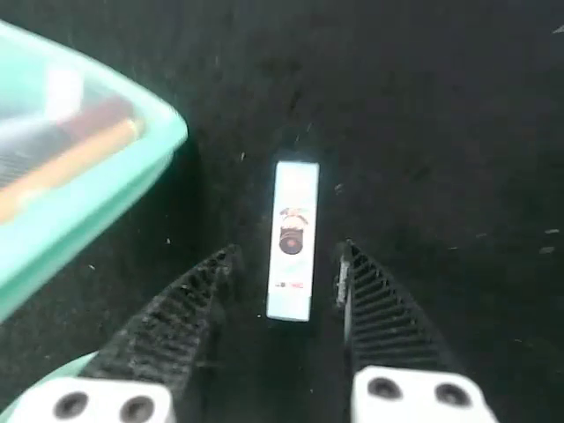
What is the depth value of the surface at 529,25? Round it. 17 cm
Give me the direct distance from the surface at 106,70 to the surface at 382,263. Round it. 15 cm
Camera distance of the surface at 289,285? Round it. 15 cm
